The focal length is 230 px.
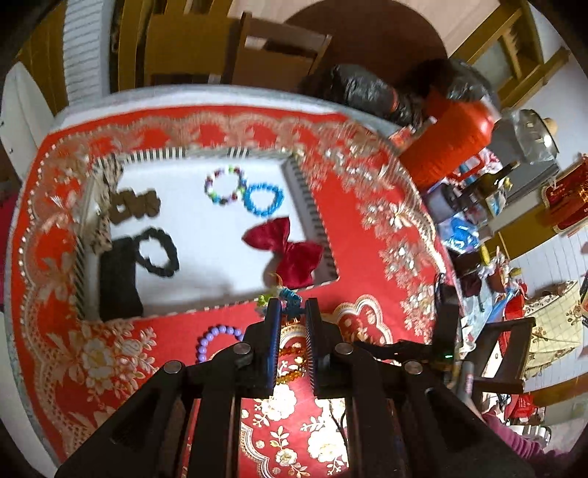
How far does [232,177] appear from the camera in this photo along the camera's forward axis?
13.20 inches

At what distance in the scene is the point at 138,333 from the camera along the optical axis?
20.1 cm

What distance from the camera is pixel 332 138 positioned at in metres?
0.506

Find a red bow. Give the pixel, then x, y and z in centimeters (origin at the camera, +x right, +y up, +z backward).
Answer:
(287,250), at (-1.0, -0.5, -29.9)

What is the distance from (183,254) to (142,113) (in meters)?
0.328

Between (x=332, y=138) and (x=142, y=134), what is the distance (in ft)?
1.396

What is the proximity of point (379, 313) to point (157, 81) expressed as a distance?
1086 millimetres

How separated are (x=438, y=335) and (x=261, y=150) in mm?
348

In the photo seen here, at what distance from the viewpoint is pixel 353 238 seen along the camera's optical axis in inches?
15.36

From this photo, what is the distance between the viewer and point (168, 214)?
270 mm

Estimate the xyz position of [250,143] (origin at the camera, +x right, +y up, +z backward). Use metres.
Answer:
(-0.083, 0.195, -0.388)

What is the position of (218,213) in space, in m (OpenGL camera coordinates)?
(-0.107, 0.046, -0.302)

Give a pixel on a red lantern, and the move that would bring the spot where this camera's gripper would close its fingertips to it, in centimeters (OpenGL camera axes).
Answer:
(448, 143), offset (35.1, 26.9, -25.6)

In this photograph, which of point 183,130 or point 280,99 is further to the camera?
point 280,99

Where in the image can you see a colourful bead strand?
(285, 296)

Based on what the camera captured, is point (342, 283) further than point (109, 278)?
Yes

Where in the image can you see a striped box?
(312, 206)

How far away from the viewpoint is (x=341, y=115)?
0.547m

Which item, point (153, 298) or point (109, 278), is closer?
point (109, 278)

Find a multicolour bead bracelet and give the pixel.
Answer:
(224,186)

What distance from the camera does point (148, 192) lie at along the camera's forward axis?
25.1 cm

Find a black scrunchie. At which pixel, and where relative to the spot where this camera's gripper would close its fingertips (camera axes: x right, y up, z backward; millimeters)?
(158, 252), offset (-170, 28, -116)

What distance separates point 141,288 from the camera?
221mm
